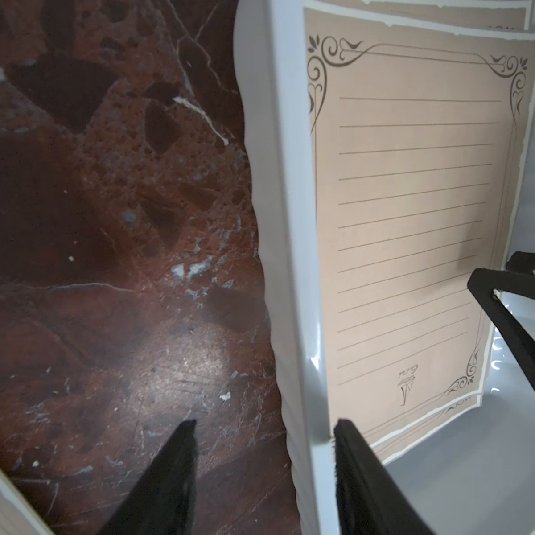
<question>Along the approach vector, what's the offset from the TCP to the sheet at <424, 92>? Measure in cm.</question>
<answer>Estimated 12.7 cm.</answer>
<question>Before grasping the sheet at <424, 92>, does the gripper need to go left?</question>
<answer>No</answer>
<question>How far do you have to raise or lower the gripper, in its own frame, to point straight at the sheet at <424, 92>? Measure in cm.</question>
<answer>You'd move 9.4 cm up.</answer>
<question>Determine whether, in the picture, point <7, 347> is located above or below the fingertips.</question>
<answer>In the picture, point <7, 347> is above the fingertips.</answer>
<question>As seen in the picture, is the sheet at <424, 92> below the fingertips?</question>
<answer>No.</answer>
